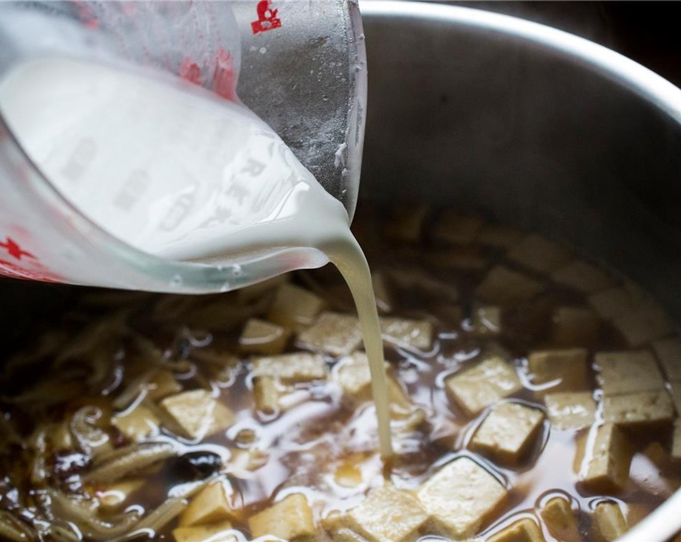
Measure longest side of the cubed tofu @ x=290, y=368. 18 mm
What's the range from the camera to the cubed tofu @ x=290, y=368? 305 mm
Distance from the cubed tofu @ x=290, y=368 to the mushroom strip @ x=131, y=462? 44 mm
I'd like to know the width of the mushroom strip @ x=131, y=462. 4 mm
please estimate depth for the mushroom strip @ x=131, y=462 285 mm
